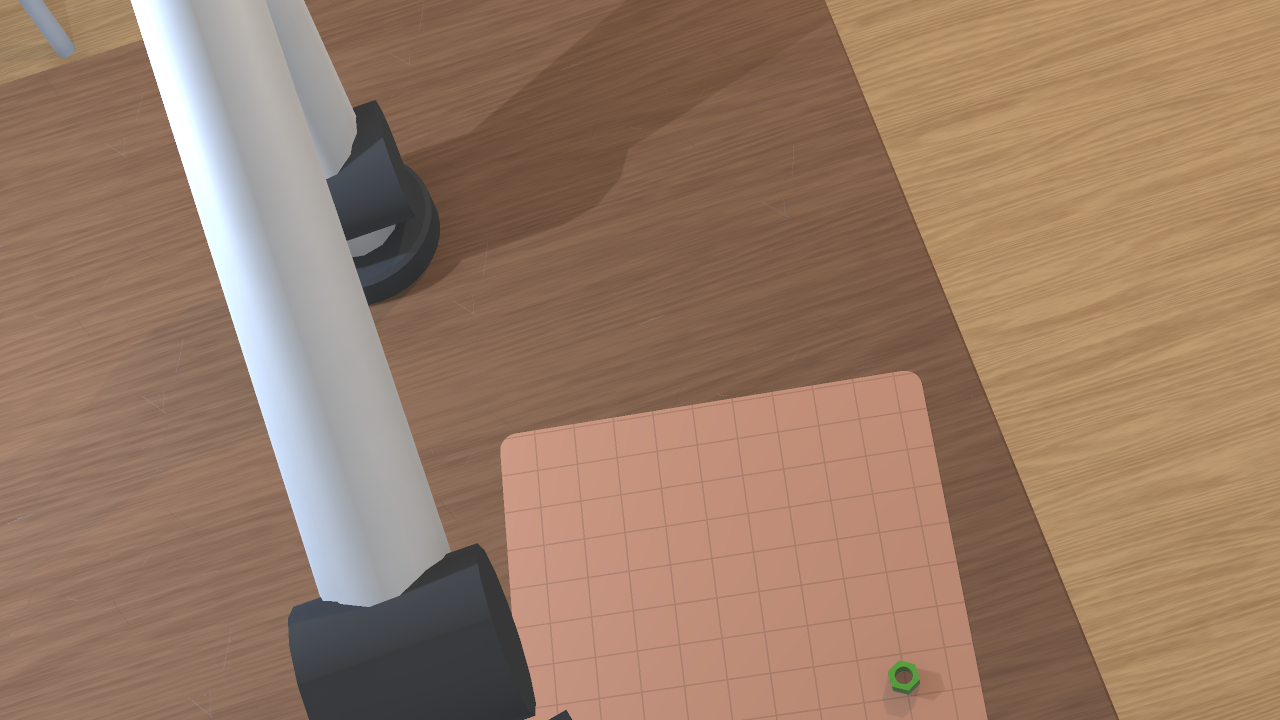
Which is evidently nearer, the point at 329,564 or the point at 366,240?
the point at 329,564

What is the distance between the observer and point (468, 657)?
3.042 ft

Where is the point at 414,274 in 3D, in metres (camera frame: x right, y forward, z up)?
(-0.179, 1.456, 0.068)

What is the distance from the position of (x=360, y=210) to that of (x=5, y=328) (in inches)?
13.75

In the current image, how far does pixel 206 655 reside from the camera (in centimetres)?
134.7

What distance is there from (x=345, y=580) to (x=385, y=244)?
536 mm

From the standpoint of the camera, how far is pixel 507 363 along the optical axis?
142.0 cm

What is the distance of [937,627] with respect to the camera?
127.0 cm

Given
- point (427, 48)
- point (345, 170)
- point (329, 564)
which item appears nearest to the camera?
point (329, 564)

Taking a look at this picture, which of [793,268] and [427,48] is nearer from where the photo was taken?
[793,268]

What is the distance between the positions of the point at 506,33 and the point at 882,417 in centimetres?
48.7

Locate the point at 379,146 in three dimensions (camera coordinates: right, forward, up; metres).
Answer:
(-0.194, 1.366, 0.159)

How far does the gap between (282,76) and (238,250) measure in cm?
11.0

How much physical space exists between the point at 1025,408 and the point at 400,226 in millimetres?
1006

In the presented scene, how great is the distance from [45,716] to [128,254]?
0.393m

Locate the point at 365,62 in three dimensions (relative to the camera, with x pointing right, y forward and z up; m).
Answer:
(-0.236, 1.577, 0.256)

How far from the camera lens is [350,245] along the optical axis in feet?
4.691

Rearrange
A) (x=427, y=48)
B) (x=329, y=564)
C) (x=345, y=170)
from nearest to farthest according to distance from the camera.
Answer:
(x=329, y=564), (x=345, y=170), (x=427, y=48)

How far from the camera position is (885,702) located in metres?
1.251

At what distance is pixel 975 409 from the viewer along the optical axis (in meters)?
1.340

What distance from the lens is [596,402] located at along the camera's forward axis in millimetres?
1392

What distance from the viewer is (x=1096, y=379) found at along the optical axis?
2201 mm
